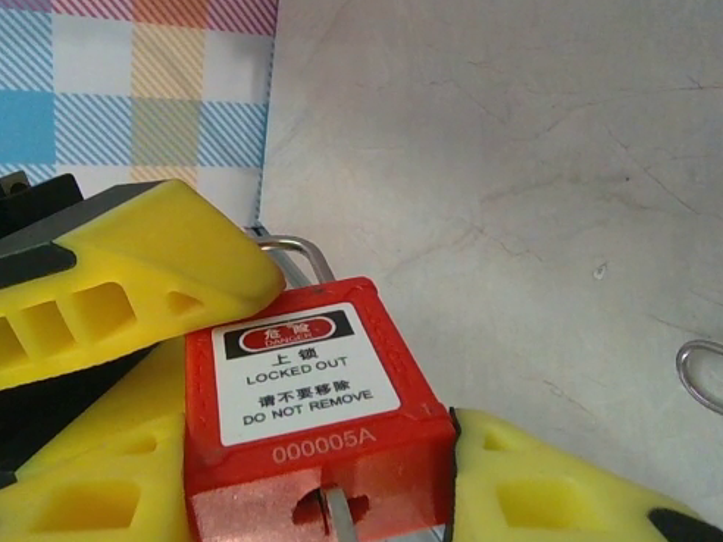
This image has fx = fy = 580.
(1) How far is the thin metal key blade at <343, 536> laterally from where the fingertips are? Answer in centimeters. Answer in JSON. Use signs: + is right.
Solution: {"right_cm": 0.3}
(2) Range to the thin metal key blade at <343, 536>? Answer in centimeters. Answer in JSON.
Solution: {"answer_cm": 7.8}
